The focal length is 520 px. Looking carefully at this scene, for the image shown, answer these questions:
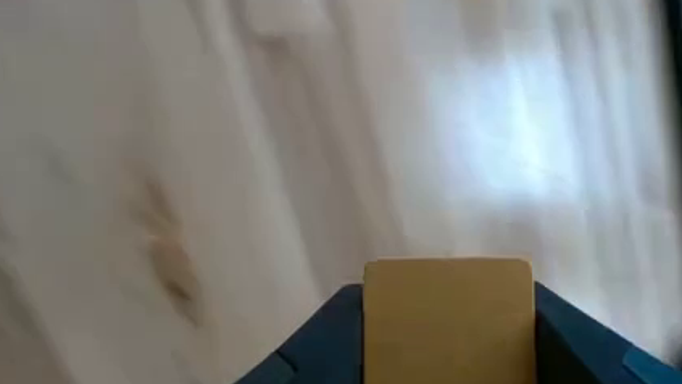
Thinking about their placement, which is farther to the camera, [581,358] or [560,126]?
[560,126]

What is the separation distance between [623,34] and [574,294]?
20.6 cm

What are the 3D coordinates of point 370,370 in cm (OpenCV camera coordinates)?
(0.5, 2.9, 8.3)

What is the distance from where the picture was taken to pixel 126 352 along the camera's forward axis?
176 mm

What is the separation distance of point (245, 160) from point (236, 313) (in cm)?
5.8

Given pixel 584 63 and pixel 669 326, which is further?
pixel 669 326

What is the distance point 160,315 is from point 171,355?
0.050ft

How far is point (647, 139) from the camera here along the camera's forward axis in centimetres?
41.7

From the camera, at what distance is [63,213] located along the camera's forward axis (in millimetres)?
167

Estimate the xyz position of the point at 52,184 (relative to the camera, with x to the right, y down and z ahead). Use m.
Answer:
(-0.087, -0.002, 0.166)

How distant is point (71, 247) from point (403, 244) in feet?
0.461

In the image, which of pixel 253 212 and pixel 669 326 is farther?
pixel 669 326

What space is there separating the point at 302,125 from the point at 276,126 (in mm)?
12

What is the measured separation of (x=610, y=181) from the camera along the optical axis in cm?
37.7

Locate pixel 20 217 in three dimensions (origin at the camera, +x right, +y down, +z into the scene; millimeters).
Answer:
(-94, 8, 161)

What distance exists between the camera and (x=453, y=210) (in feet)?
0.893

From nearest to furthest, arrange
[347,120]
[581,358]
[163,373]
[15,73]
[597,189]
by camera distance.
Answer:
[581,358]
[15,73]
[163,373]
[347,120]
[597,189]

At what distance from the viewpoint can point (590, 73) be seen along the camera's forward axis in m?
0.360

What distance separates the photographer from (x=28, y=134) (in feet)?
0.534

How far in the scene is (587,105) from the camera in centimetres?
35.8

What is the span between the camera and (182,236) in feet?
0.618

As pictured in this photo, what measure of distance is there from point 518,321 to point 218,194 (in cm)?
13.6

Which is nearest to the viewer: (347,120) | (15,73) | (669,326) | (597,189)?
(15,73)
